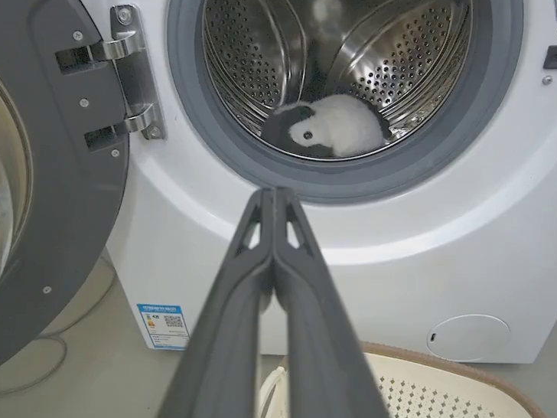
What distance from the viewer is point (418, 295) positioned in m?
0.51

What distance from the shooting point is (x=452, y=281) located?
48.4 centimetres

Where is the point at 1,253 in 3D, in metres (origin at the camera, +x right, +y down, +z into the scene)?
(-0.208, 0.033, 0.281)

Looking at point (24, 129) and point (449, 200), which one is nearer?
point (24, 129)

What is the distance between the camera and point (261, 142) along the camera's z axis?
51.4 cm

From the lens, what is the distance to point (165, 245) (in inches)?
19.54

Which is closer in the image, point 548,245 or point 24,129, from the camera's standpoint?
point 24,129

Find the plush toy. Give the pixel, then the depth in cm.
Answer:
(330,129), 57.7 cm

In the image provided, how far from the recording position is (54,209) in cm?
35.2

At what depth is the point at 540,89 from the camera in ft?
1.15

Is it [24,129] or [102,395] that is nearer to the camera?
[24,129]

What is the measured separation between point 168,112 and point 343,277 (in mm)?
298

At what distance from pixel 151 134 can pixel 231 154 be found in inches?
3.63

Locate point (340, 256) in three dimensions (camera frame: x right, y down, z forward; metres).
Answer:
(0.079, 0.061, 0.488)

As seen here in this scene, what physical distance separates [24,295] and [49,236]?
0.210ft

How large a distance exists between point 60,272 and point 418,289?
422 mm

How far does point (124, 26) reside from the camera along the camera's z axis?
0.35m

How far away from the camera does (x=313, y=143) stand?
1.882 feet
